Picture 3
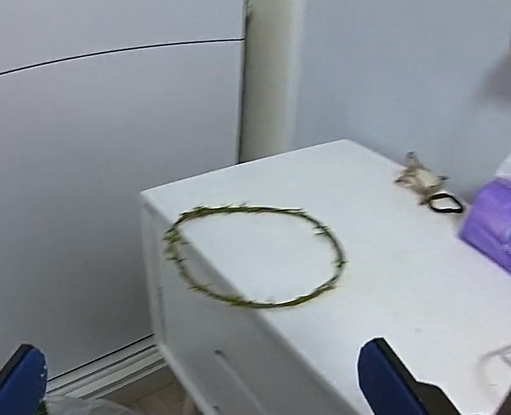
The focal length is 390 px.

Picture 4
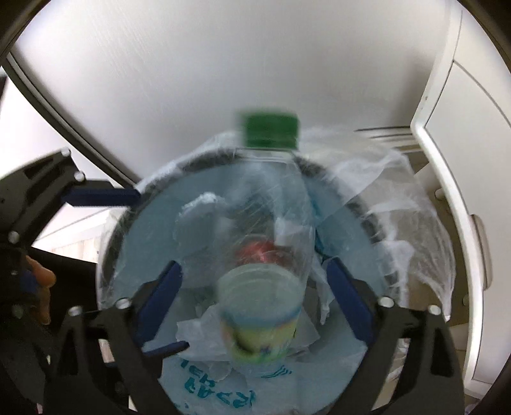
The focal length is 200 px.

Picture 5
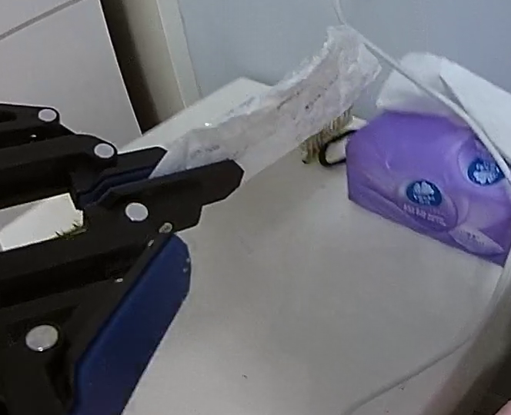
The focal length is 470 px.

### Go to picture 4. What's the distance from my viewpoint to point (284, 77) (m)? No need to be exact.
0.28

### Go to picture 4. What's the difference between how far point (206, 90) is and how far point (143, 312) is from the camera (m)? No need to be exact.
0.22

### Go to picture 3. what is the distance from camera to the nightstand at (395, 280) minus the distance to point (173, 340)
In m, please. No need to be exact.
-0.16

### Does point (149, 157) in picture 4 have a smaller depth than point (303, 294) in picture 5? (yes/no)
No.

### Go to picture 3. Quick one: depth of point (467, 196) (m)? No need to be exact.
0.45

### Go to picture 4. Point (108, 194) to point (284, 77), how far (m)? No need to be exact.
0.32

